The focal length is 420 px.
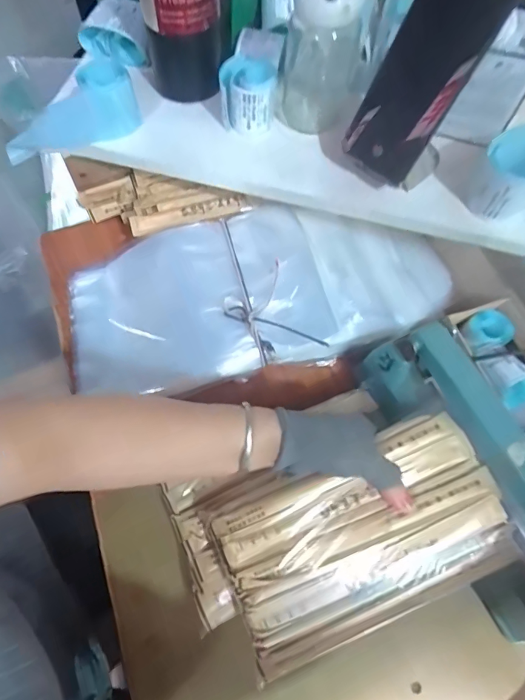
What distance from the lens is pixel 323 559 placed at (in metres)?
0.34

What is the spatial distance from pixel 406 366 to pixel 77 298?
400 millimetres

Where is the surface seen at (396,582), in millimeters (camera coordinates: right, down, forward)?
(109, 192, 335)

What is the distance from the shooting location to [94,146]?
1.598ft

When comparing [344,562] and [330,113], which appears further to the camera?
[330,113]

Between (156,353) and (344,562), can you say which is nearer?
(344,562)

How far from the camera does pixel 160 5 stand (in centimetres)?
42.5

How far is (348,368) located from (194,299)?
0.660 ft

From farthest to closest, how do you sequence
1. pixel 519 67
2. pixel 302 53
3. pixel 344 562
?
1. pixel 302 53
2. pixel 519 67
3. pixel 344 562

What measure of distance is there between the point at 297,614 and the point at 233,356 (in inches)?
10.08

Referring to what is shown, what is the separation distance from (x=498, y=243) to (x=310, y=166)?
8.52 inches

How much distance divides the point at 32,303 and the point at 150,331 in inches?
10.17

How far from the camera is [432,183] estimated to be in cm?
47.2

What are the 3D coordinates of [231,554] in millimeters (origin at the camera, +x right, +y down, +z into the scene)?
(-27, 172, 335)

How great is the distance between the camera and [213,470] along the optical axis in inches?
13.41

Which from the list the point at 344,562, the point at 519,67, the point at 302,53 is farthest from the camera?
the point at 302,53

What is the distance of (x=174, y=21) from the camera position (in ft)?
1.44

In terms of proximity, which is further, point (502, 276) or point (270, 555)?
point (502, 276)

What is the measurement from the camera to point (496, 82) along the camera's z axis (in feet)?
1.45

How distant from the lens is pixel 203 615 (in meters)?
0.36

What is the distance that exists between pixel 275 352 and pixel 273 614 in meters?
0.26

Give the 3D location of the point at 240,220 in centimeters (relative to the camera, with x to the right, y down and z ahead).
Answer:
(-2.8, -15.7, 52.3)

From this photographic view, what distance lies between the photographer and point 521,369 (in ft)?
1.40
